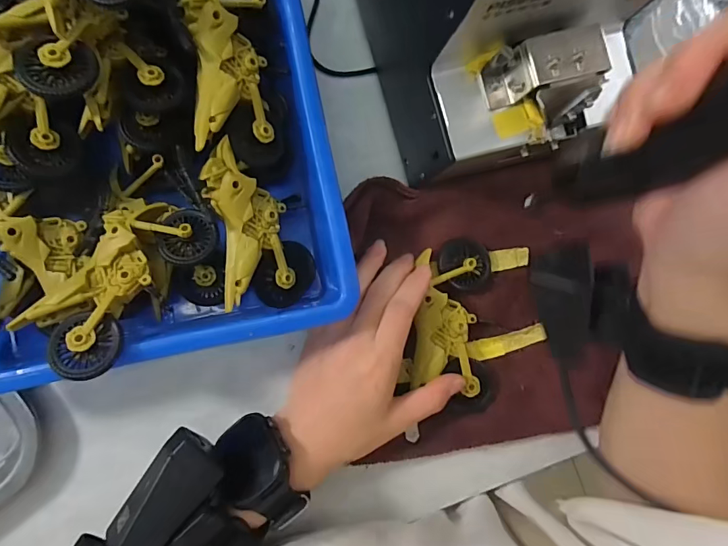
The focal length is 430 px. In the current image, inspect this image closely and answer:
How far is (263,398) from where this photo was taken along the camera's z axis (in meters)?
0.303

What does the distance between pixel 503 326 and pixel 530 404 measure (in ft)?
0.187

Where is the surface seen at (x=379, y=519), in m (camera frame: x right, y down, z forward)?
(0.009, 0.176, 0.313)

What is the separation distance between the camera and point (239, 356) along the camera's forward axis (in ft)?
0.982

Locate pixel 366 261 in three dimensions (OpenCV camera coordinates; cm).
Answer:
(0.0, -0.8, 30.0)

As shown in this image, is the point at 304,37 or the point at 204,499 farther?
the point at 304,37

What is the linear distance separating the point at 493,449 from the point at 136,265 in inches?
11.02

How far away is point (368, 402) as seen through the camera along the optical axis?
0.265 meters

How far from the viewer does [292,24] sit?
260mm

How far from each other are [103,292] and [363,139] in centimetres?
21.4

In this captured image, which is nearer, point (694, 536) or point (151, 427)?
point (694, 536)

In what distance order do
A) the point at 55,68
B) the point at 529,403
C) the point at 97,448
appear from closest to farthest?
1. the point at 55,68
2. the point at 97,448
3. the point at 529,403

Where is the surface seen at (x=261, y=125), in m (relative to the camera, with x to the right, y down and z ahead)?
(-0.062, -0.088, 0.252)

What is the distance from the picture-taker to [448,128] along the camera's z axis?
10.11 inches

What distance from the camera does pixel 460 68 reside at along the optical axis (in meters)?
0.257

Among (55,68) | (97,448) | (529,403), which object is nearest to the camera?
(55,68)

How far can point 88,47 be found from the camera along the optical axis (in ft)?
0.705

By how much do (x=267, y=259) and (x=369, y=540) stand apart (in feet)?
0.596

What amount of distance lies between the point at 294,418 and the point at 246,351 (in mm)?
60

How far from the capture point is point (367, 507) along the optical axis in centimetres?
31.3

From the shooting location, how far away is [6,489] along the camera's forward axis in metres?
0.252

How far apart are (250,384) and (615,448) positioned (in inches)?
9.18

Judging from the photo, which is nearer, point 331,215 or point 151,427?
point 331,215
